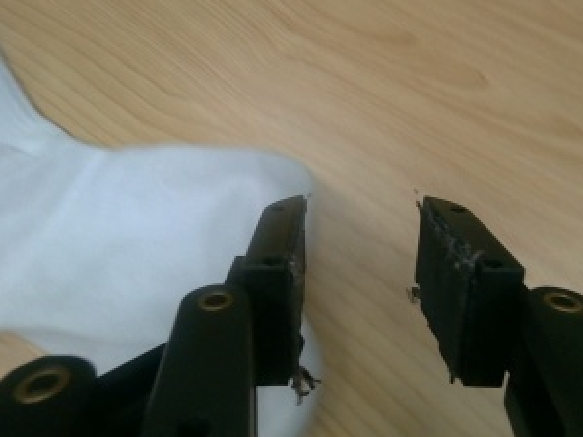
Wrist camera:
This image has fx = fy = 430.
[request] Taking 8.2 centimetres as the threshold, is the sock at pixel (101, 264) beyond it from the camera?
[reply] yes
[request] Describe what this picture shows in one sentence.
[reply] An open black gripper with worn, frayed jaw pads is positioned over a light wood-grain surface, with a white fabric item that looks like a sock lying at the left.
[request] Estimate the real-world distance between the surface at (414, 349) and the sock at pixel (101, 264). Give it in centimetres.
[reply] approx 12.6 centimetres
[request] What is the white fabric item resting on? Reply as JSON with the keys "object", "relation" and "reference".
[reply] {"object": "white fabric item", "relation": "on", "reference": "wood-grain surface"}
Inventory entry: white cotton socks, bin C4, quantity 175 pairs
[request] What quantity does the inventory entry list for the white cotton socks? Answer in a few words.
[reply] 175 pairs
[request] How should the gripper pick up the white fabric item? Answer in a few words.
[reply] Pinch a fold gently and lift.
